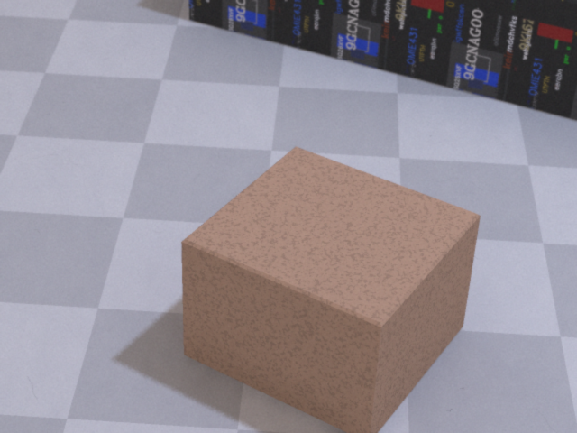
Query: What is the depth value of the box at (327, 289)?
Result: about 13.3 inches
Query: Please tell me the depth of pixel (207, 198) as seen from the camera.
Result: about 17.7 inches
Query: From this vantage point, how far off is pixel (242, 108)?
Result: about 19.8 inches
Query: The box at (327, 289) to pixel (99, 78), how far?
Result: about 8.5 inches
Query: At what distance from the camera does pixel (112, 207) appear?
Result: about 17.5 inches
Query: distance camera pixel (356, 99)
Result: about 20.1 inches
